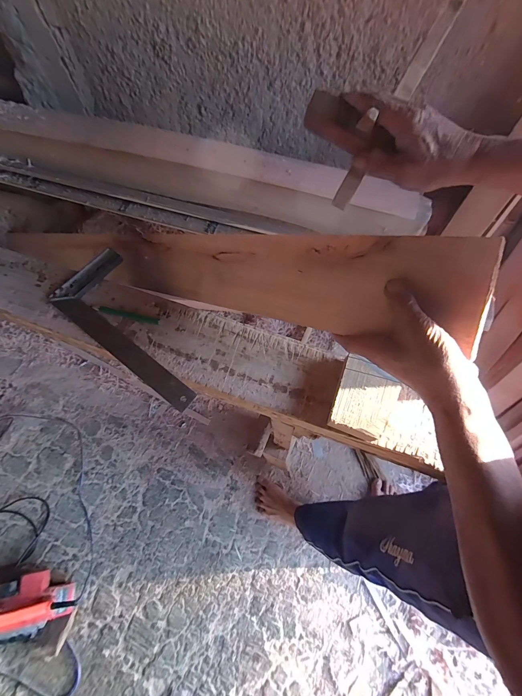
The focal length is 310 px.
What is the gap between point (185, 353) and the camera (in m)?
0.560

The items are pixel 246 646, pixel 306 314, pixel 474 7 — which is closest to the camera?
pixel 306 314

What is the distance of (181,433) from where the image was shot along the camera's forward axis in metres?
1.184

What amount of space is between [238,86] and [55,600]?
1489mm

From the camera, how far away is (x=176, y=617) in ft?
3.125

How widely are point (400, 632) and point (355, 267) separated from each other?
1139 millimetres

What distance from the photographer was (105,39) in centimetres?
78.3

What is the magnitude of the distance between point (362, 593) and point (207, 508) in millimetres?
556

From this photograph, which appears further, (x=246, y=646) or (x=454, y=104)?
(x=246, y=646)

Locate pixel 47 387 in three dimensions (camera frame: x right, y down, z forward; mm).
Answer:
(-845, 158, 1242)

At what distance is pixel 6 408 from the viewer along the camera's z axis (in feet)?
3.983

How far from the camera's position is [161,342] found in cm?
57.0

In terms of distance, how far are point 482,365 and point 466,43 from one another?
2.450 feet

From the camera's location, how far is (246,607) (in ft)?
3.167

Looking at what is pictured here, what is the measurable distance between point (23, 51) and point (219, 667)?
1.808 m

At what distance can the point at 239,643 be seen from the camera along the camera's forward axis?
3.036ft

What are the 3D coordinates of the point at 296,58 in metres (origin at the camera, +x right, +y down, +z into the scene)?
(0.080, -0.652, 0.707)

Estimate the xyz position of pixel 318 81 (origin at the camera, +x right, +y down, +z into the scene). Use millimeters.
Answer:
(135, -621, 733)

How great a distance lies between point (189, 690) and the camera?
2.890 ft

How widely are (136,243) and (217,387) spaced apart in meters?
0.384

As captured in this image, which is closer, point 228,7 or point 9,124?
point 228,7

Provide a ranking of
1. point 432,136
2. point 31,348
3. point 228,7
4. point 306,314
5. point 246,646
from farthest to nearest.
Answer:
point 31,348 > point 246,646 > point 228,7 > point 306,314 > point 432,136

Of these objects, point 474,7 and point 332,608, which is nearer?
point 474,7
